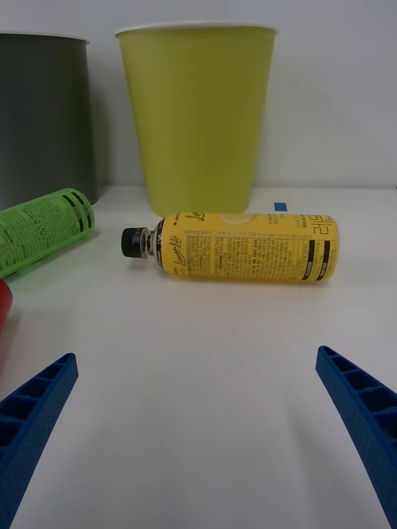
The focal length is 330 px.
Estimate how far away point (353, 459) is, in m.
0.176
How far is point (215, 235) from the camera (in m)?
0.298
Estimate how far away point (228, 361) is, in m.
0.239
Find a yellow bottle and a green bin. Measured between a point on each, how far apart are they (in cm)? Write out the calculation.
Yellow bottle: at (243, 246), depth: about 29.5 cm
Green bin: at (198, 125), depth: about 38.8 cm
Offset in the image plane: about 15.7 cm
Depth offset = 38.8 - 29.5 = 9.3 cm
Straight-line distance = sqrt(offset in the image plane^2 + depth offset^2) = sqrt(15.7^2 + 9.3^2) = 18.2 cm
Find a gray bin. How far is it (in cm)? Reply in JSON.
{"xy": [45, 116], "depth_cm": 42.3}
